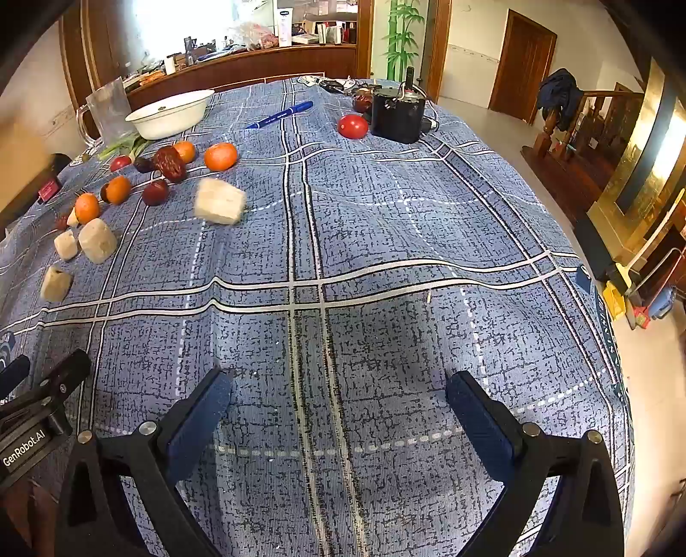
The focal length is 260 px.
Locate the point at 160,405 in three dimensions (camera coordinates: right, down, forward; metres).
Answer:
(-0.089, 0.055, 0.101)

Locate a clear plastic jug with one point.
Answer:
(107, 109)

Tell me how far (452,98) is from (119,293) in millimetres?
4492

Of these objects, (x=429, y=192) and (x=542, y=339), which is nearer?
(x=542, y=339)

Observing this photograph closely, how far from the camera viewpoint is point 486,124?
7.915 feet

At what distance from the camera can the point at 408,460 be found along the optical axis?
9.2cm

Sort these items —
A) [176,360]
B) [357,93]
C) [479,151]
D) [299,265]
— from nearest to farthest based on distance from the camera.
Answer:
[176,360], [299,265], [479,151], [357,93]

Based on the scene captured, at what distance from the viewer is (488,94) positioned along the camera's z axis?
2701 mm

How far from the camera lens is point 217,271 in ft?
0.482

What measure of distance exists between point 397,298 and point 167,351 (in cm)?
12.5

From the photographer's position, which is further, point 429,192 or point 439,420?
point 429,192

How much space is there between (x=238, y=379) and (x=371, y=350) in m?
0.065

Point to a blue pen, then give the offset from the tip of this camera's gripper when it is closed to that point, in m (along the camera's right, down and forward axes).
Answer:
[281,115], offset (-0.079, -0.281, 0.161)

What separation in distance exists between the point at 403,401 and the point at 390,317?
0.042 metres

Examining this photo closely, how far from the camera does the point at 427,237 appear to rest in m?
0.163

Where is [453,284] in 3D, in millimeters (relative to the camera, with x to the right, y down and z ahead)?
(58, -6, 124)

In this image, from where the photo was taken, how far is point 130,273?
0.147m

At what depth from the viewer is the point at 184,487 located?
0.079m

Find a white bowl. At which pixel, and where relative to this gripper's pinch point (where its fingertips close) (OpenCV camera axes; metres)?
[171,114], offset (-0.235, -0.290, 0.117)

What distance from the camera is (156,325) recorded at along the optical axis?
0.412 feet
